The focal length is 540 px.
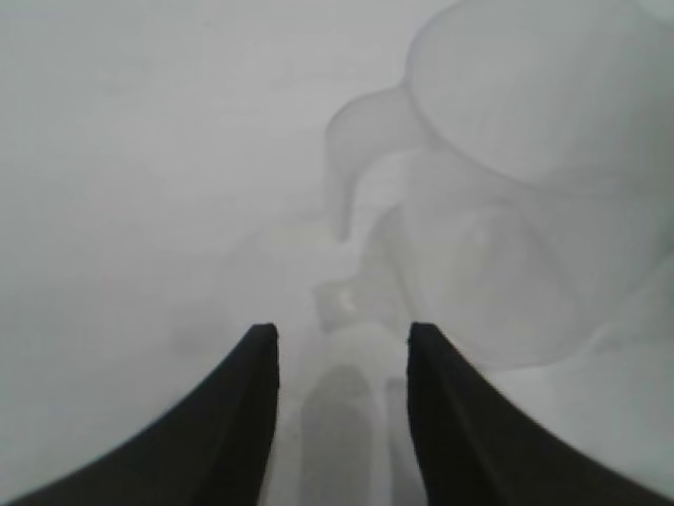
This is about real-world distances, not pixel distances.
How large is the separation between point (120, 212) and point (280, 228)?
0.187 feet

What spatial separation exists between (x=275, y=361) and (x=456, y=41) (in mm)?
196

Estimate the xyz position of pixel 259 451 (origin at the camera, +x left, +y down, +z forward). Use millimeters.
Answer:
(16, 40, 102)

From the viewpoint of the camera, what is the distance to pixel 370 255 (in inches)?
6.99

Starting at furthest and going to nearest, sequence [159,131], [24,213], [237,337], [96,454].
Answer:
[159,131], [24,213], [237,337], [96,454]

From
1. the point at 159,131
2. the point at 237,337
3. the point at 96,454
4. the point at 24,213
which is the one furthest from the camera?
the point at 159,131

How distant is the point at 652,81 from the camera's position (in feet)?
0.77

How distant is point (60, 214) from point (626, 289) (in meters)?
0.19

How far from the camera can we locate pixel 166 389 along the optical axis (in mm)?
150

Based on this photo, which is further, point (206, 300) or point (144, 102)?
point (144, 102)

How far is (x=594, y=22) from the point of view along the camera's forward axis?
26.4 centimetres

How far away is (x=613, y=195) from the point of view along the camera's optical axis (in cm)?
19.2

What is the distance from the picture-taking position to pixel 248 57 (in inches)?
9.84

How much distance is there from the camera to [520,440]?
0.252 feet

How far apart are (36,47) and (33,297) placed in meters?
0.15

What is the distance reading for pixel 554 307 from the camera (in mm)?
164

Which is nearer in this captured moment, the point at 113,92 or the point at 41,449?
the point at 41,449

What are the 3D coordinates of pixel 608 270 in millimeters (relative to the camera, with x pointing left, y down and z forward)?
(-83, 10, 172)

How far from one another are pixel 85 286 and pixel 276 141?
8.7cm

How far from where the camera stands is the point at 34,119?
0.22 m

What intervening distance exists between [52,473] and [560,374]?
0.14 metres

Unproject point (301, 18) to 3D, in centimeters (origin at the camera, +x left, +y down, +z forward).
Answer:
(2.1, -10.9, 27.1)
